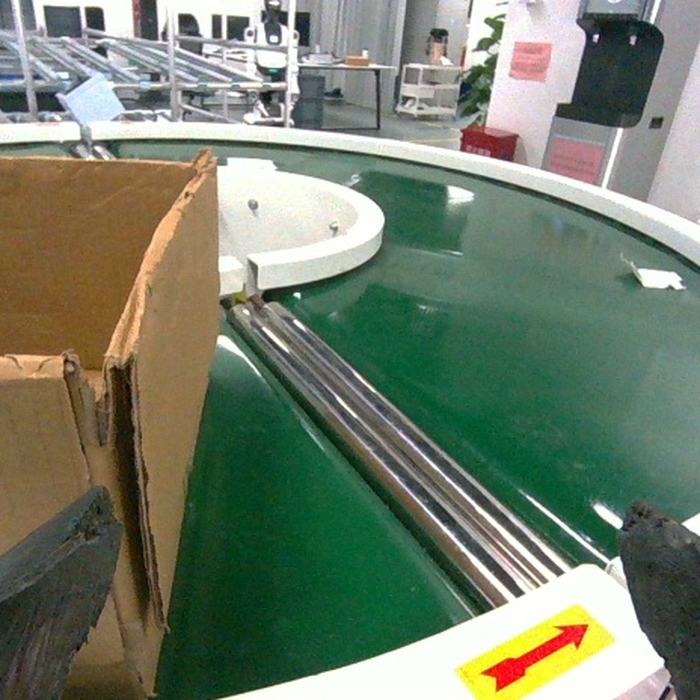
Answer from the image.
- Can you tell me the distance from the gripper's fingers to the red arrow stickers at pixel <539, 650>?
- The red arrow stickers at pixel <539, 650> is 23.1 cm away.
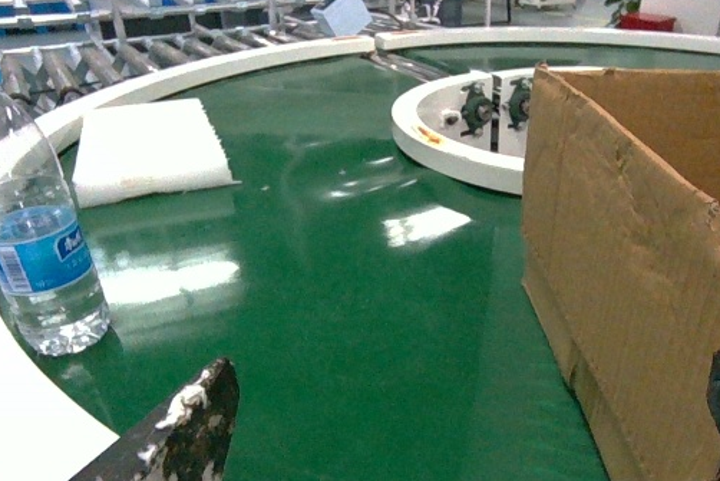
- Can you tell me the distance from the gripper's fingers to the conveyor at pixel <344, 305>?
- The conveyor at pixel <344, 305> is 42.1 cm away.
